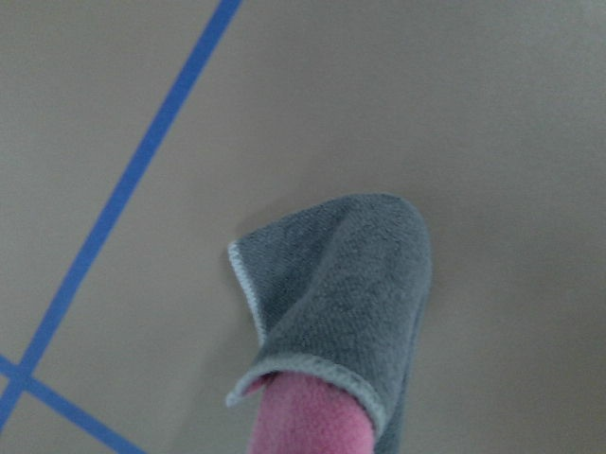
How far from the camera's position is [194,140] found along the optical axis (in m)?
0.230

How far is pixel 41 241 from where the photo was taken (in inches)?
9.57

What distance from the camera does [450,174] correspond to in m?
0.214

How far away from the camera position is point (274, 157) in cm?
22.5

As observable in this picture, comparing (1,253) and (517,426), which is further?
(1,253)

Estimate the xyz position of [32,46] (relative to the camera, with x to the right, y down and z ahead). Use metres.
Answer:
(-0.147, -0.097, 0.236)

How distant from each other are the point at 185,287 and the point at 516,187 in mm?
176

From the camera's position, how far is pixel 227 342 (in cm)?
23.7

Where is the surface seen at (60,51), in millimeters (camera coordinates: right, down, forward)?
(-131, -94, 234)

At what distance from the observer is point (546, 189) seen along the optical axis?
8.20 inches

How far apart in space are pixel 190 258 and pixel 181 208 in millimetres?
27

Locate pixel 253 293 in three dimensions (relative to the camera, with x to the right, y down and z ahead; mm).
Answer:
(-26, 35, 225)

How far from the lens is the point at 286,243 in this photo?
0.221 meters

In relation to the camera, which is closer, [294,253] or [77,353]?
[294,253]

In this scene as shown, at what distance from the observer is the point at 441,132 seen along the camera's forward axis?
0.214 meters

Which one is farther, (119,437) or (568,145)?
(119,437)

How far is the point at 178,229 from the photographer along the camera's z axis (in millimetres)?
235

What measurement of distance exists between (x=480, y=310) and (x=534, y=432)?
68mm

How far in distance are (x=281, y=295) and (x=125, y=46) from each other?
6.05 inches

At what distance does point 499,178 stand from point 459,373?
0.099 metres

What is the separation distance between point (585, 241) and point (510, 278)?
38mm
